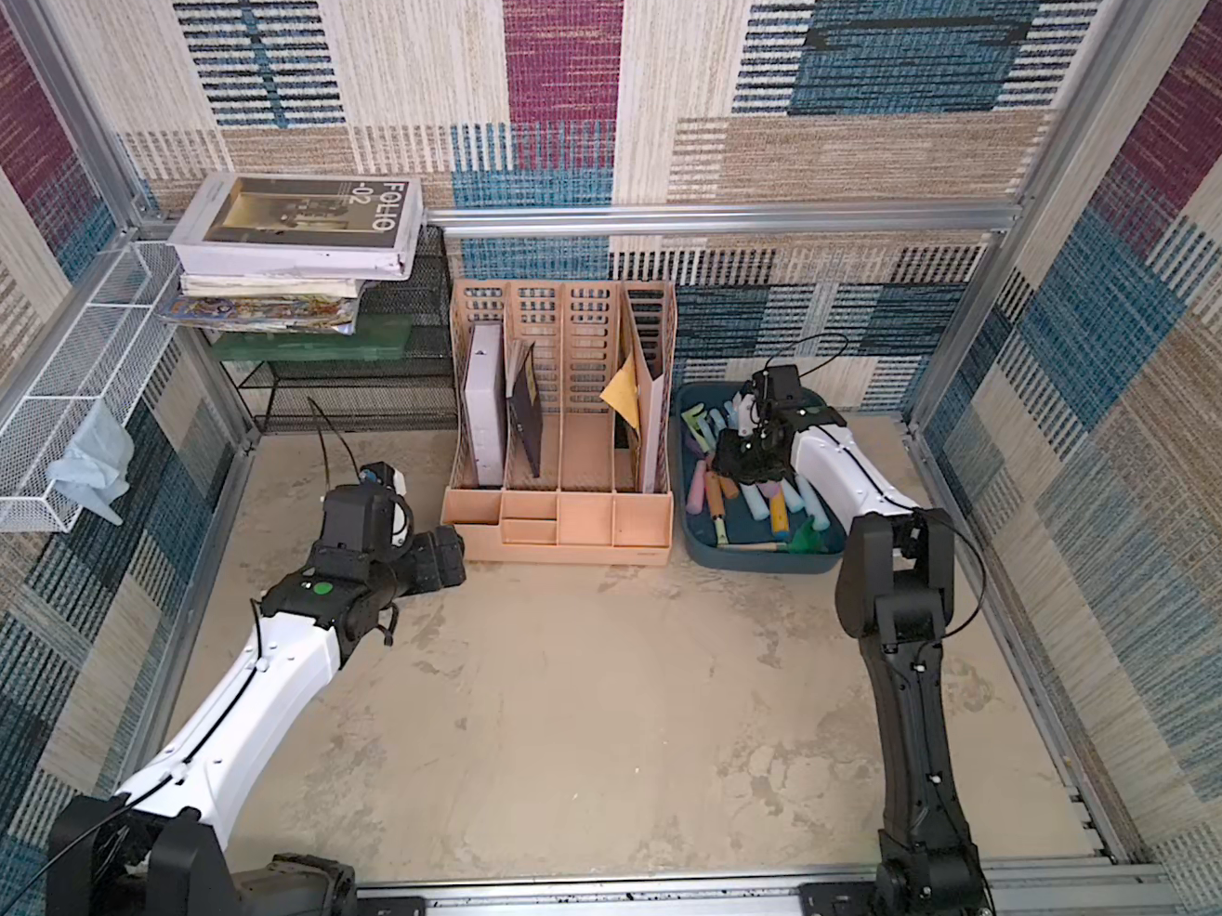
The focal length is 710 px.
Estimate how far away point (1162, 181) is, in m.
0.764
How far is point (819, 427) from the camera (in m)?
0.808
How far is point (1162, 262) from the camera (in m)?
0.764
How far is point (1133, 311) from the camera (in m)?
0.806
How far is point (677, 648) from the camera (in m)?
0.965
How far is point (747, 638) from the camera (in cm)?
97.7
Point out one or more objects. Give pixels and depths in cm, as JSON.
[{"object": "pink plastic desk organizer", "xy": [565, 399], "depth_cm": 122.1}, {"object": "dark thin book", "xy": [527, 400], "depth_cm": 114.1}, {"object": "white book in organizer", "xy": [486, 388], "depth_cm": 98.4}]
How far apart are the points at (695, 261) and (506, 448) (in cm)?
39.6
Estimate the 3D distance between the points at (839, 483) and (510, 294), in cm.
56.5
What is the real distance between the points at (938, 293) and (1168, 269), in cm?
34.7
